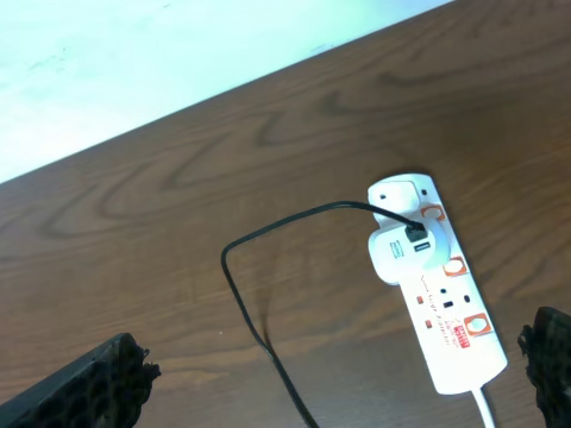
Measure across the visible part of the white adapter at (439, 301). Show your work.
Physical span: about 6.5 cm
Edges: (410, 314), (475, 287)
Apparent span = sqrt((475 - 410)^2 + (314 - 287)^2) = 70 px
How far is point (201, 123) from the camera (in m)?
0.512
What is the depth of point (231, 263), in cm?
43.9
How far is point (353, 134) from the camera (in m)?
0.449
